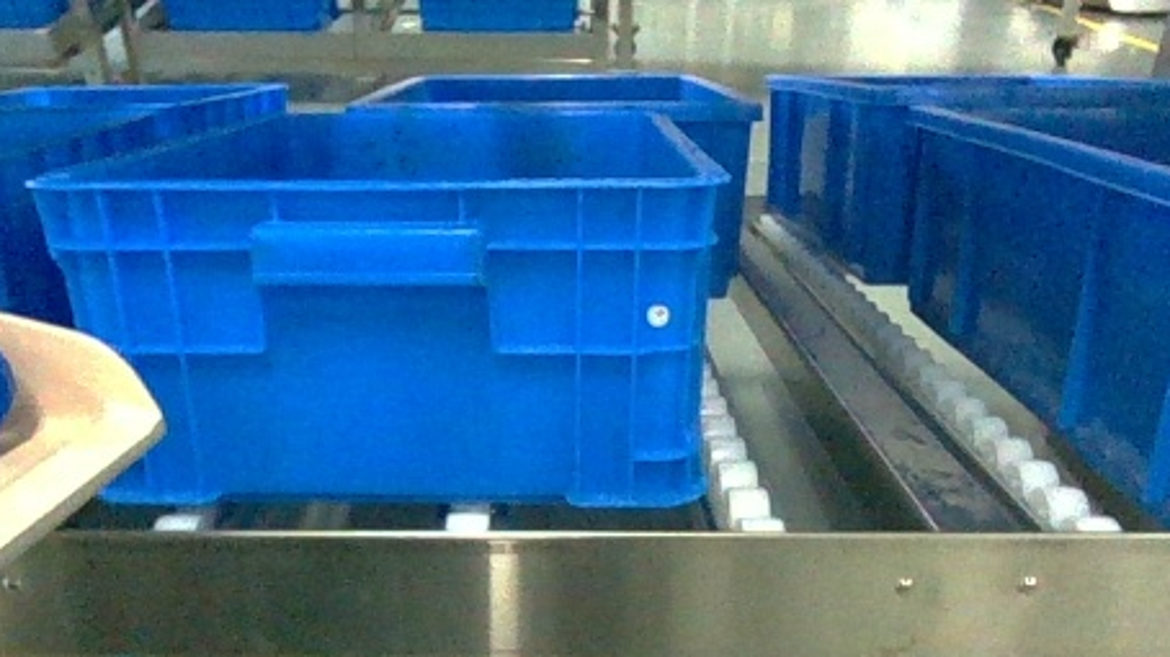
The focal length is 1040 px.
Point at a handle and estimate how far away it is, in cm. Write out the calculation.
Pixel: (292, 256)
Edge pixels: (253, 253), (483, 253)
Apparent span = 483 - 253 = 230 px
Real span ≈ 10.1 cm
Depth = focal length * real span / apparent span = 1040 * 10.1 / 230 = 45.7 cm
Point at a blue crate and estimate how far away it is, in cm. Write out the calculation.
Pixel: (413, 302)
Edge pixels: (76, 306), (704, 306)
Apparent span = 704 - 76 = 628 px
Real span ≈ 29.6 cm
Depth = focal length * real span / apparent span = 1040 * 29.6 / 628 = 49.0 cm
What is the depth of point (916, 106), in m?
0.823
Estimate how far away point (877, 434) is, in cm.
56.9
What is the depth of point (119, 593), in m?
0.479
